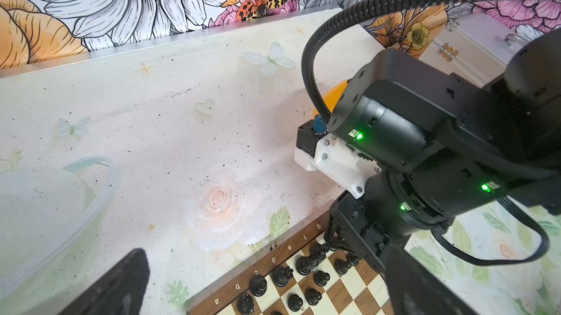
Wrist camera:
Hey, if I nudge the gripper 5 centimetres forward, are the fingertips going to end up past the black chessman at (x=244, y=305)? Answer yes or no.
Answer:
No.
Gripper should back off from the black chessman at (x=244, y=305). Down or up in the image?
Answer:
Up.
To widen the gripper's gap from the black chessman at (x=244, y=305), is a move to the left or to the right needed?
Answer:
Right.
